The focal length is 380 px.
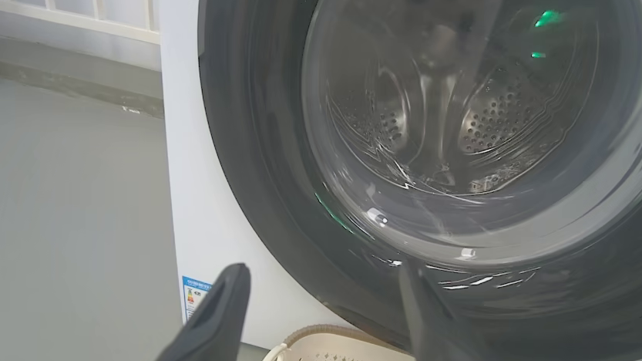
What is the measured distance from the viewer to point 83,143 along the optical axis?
3.342ft

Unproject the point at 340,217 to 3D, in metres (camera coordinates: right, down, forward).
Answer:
(0.020, 0.040, 0.407)

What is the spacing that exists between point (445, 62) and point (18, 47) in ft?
4.89

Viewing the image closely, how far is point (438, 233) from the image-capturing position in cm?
42.1

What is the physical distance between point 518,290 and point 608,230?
101 millimetres

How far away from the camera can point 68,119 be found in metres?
1.11

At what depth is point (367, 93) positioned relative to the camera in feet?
1.28

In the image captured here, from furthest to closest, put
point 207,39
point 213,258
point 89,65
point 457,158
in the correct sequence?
1. point 89,65
2. point 213,258
3. point 457,158
4. point 207,39

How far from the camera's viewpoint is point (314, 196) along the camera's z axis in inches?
15.89

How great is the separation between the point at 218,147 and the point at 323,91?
0.372 ft

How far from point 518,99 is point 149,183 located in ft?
2.65

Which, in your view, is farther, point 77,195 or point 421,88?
point 77,195

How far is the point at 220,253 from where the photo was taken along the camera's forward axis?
48.7 cm

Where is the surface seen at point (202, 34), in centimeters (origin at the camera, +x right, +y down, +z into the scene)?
(-9.6, -11.8, 32.1)

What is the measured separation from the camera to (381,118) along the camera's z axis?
40.2cm

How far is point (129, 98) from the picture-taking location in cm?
119.9

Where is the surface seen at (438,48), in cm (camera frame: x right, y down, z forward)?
(10.7, -12.1, 35.6)

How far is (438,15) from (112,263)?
65.7cm

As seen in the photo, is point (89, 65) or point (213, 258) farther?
point (89, 65)

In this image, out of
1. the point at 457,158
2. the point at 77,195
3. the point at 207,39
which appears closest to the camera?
the point at 207,39

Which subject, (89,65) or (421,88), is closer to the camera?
(421,88)

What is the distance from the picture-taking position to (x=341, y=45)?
1.178ft

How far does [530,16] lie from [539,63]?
0.04 m
